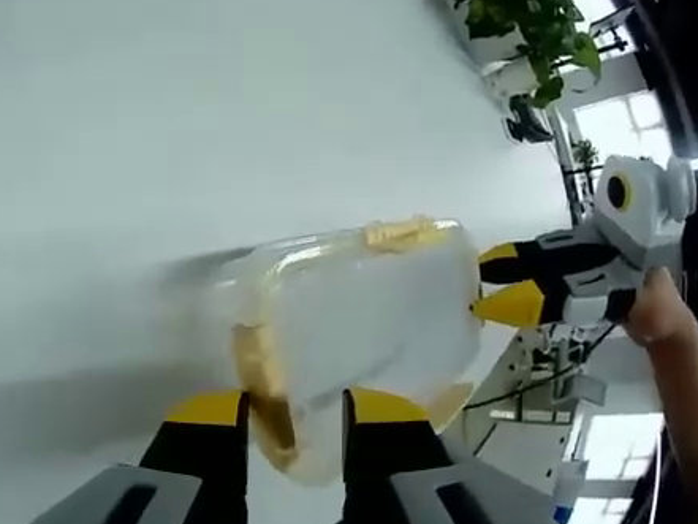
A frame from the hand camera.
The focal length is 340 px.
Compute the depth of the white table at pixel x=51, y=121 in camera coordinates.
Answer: Somewhere near 10.4 cm.
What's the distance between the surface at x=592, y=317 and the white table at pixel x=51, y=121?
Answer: They're about 34.0 cm apart.
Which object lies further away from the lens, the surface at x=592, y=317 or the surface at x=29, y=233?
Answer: That would be the surface at x=592, y=317.
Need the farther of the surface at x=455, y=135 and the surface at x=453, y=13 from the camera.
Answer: The surface at x=453, y=13 is deeper.
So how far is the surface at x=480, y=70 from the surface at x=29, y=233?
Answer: Straight line: 72.3 cm.
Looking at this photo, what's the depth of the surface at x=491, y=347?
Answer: I'd estimate 43.2 cm.
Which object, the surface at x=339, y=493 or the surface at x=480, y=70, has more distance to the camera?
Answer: The surface at x=480, y=70, I'd say.
